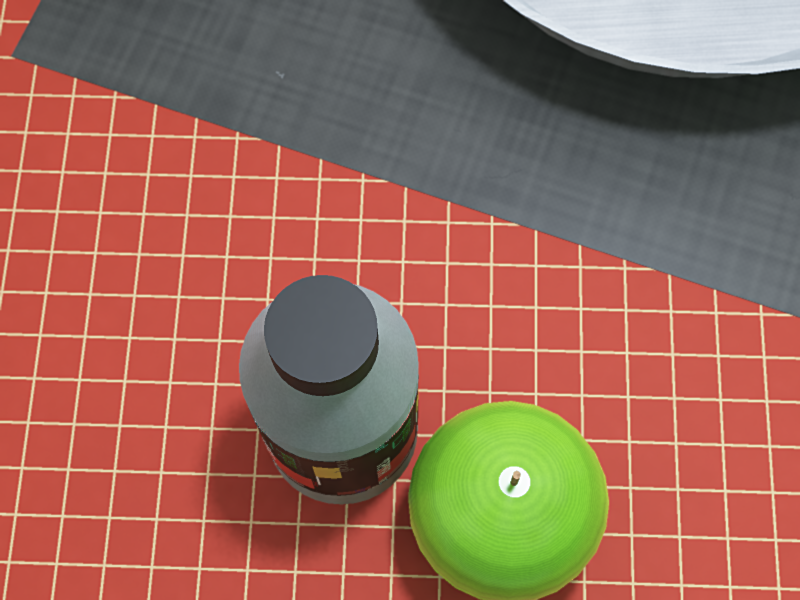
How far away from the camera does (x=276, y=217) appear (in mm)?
468

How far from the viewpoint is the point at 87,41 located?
493 mm

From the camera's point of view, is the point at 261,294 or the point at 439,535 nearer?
the point at 439,535

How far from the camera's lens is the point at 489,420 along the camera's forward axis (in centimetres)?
38.9

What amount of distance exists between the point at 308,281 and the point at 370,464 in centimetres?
7.1

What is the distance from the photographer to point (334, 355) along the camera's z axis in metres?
0.335

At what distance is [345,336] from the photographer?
337 mm

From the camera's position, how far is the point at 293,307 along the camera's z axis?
34.0 centimetres

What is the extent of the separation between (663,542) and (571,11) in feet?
0.664

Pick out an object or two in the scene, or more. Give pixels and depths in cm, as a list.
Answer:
- bottle [333, 388]: 33.9 cm

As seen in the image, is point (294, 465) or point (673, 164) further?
point (673, 164)

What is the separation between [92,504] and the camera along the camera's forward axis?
432mm

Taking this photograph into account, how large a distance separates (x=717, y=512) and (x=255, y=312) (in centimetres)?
17.3

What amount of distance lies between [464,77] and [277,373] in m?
0.181

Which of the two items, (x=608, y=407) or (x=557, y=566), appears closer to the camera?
(x=557, y=566)

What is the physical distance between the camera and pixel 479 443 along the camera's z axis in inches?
15.06

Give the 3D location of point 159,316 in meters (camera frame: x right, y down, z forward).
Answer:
(-0.085, 0.006, 0.455)

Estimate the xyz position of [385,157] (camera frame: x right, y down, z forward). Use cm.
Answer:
(-0.5, -5.3, 47.5)
